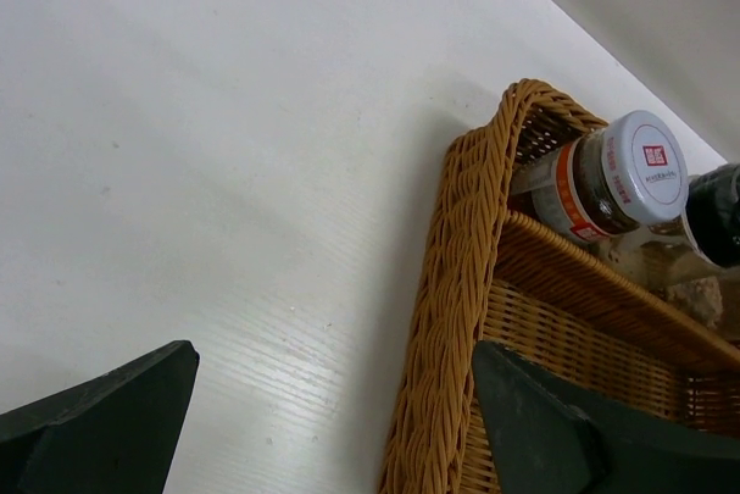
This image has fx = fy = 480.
What's the along-axis gap between the gripper tips and the white-lidded jar? Answer "NOT_FOUND" if you can't see it.
=> about 5 inches
